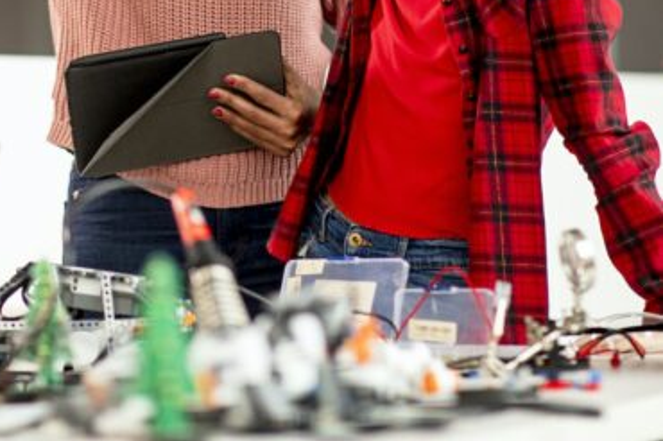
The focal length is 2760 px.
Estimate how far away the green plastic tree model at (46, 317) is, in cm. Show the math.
Edges: (47, 261), (46, 389)
Physical size ≈ 11.4 cm
Apparent size = √((47 − 46)² + (389 − 261)²) = 128 px
Distance from the camera = focal length × physical size ÷ apparent size = 2760 × 11.4 ÷ 128 = 245.8 cm
